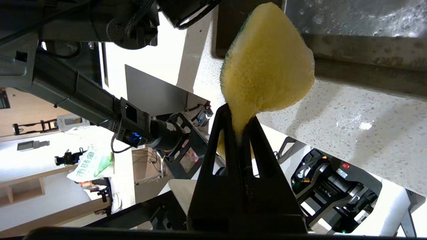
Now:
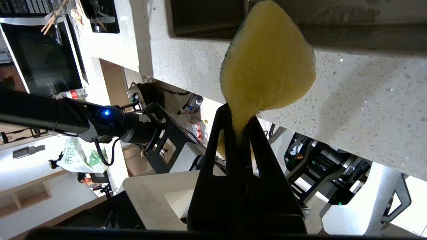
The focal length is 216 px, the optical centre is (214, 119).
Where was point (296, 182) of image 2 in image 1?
[302, 204]
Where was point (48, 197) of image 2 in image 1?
[42, 194]
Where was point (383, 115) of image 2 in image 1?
[415, 148]
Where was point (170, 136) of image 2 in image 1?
[193, 146]
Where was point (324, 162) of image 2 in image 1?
[331, 188]
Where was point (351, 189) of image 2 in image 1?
[355, 218]
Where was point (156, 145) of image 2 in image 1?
[178, 153]
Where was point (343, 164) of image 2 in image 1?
[350, 192]
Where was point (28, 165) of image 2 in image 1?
[30, 159]
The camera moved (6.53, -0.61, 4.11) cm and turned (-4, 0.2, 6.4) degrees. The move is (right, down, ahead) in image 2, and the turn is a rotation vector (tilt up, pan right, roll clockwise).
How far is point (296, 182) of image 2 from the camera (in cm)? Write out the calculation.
Same point in image 1: (302, 204)
Lens distortion: small
Corrected for the turn = (302, 204) rotated by (4, -0.2, -6.4) degrees = (307, 177)
Shift in x = 307 - 296 = 11 px
Pixels from centre = 307 - 214 = 93 px
Depth = (focal length × move right - pixels from centre × move ahead) / shift = (216 × 6.53 - 93 × 4.11) / 11 = (1410.48 - 382.23) / 11 = 1028.25 / 11 = 93.5 cm
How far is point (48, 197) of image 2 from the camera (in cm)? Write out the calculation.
Same point in image 1: (42, 194)
Lens distortion: small
Corrected for the turn = (42, 194) rotated by (4, -0.2, -6.4) degrees = (53, 196)
Shift in x = 53 - 48 = 5 px, too small to triangulate
Depth ≈ 437.9 cm
